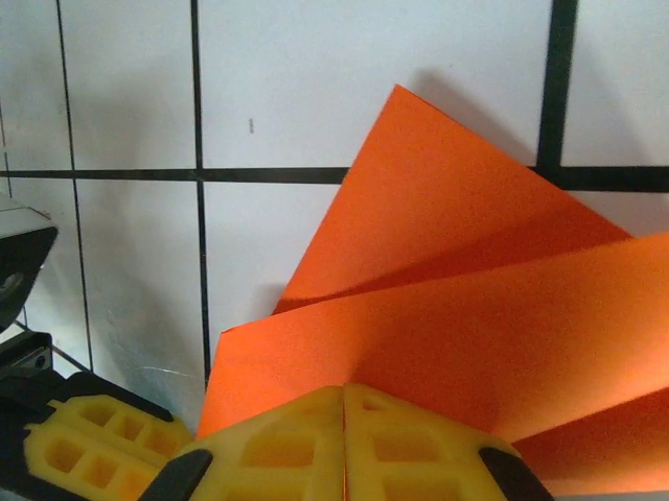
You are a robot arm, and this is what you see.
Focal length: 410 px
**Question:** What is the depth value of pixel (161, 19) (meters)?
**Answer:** Approx. 0.132 meters.

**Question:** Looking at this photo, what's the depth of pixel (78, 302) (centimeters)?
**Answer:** Approx. 20.6 centimeters.

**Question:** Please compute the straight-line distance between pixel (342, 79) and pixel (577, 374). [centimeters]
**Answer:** Approx. 7.4 centimeters.

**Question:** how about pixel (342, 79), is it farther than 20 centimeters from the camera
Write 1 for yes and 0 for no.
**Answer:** 0

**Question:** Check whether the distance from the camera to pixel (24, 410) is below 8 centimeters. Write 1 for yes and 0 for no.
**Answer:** 0

